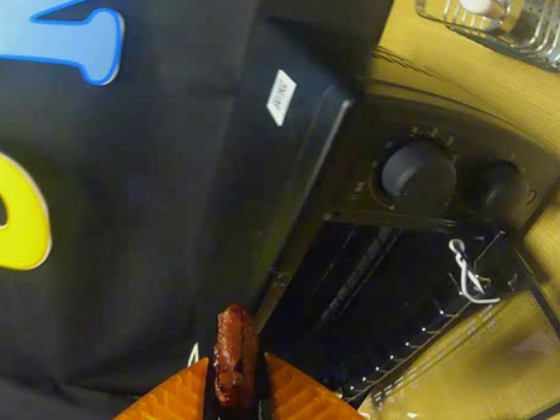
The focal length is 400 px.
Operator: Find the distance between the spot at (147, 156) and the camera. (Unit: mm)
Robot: About 525 mm
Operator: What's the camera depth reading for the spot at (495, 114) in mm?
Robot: About 216 mm
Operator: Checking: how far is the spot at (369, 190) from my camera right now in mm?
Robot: About 185 mm
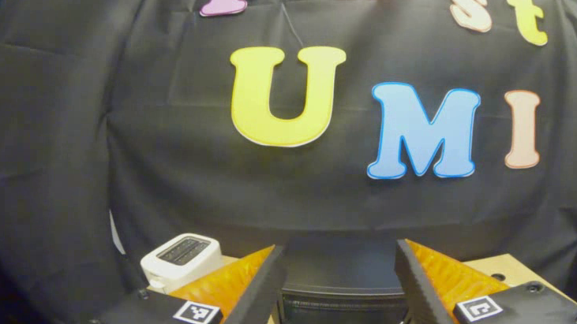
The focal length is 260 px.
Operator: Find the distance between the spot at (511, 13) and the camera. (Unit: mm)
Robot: About 494 mm
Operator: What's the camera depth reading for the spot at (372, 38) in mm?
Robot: About 643 mm
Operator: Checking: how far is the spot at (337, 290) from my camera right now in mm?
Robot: About 405 mm
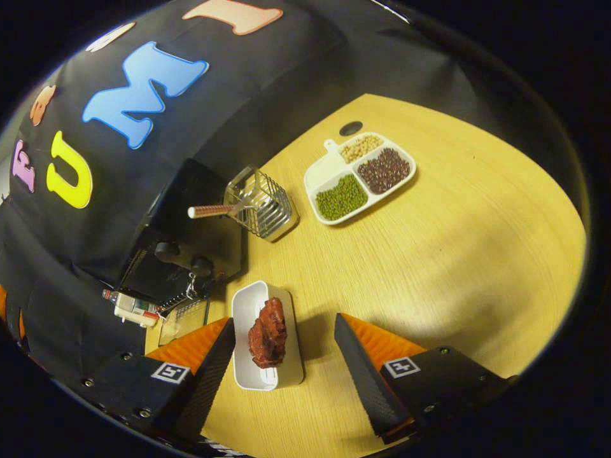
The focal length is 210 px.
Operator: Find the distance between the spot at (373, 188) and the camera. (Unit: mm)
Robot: About 233 mm
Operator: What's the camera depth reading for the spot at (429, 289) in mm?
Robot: About 150 mm
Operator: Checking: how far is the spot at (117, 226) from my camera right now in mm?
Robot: About 519 mm
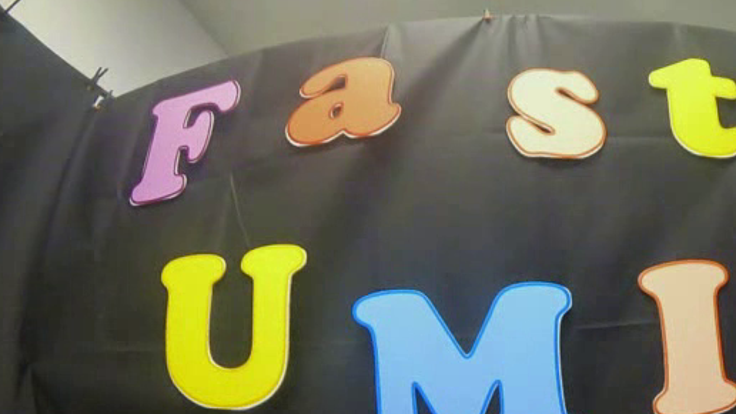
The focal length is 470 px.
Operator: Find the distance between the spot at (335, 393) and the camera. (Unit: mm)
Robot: About 703 mm
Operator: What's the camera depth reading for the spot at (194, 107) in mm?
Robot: About 974 mm
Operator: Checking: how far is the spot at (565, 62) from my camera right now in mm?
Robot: About 884 mm
